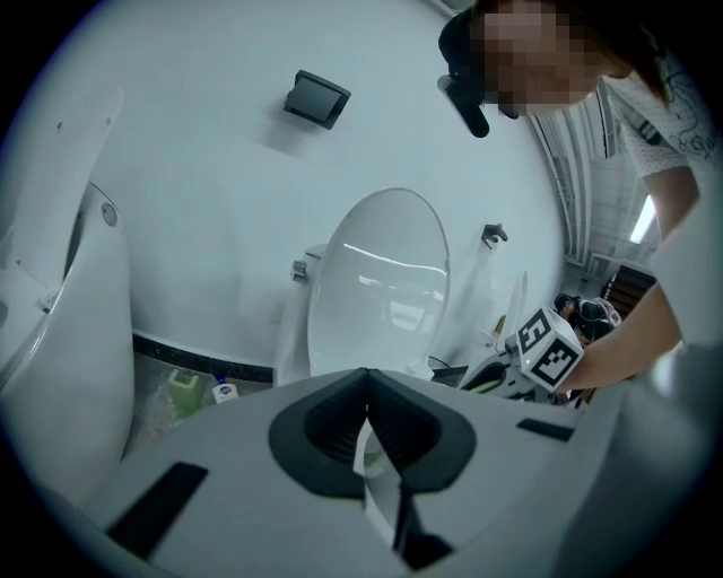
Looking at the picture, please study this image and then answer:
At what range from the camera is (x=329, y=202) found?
1.693 feet

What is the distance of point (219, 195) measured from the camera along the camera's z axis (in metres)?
0.379

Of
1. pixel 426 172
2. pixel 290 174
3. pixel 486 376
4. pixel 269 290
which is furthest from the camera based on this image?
pixel 426 172

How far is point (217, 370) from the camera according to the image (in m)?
0.508

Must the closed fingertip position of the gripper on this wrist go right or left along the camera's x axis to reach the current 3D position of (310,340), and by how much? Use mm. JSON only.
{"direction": "left", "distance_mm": 102}

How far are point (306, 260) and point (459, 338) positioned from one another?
1177mm

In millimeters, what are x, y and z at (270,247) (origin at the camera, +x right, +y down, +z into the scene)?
(-291, -127, 488)

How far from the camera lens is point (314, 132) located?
42.2cm

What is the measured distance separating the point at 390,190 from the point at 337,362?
37.4cm

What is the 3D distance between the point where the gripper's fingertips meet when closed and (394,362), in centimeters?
32.1

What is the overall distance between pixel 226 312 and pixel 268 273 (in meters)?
0.203

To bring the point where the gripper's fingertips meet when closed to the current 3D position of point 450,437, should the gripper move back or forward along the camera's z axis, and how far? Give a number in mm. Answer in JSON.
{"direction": "back", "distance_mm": 67}

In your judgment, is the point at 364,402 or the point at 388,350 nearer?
the point at 364,402

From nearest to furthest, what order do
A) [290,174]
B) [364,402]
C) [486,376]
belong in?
[364,402] < [486,376] < [290,174]

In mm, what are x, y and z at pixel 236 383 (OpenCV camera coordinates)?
(-503, 378, 532)

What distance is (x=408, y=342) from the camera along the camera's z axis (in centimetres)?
40.7

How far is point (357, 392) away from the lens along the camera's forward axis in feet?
0.285

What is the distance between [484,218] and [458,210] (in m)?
0.263

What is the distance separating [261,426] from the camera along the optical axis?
0.045 meters

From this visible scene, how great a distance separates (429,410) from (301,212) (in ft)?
1.859

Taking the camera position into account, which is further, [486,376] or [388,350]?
[388,350]

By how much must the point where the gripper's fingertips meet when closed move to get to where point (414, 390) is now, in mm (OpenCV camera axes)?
(17, -3, -35)

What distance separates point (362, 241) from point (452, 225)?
661 mm

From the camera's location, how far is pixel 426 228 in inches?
15.35

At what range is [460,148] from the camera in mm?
642

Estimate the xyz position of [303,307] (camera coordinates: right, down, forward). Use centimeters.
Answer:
(-10.4, 3.4, 28.4)

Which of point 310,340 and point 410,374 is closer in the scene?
point 310,340
